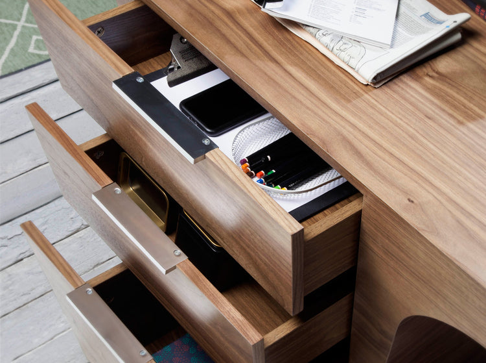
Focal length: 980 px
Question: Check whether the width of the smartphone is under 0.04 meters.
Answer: No

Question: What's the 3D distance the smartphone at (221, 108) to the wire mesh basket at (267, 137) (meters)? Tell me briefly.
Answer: Around 0.09 meters, point to point.

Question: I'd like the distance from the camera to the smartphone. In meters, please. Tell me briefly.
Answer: Roughly 1.51 meters from the viewpoint.

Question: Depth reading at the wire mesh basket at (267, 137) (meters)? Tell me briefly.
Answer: 1.49 meters or so.

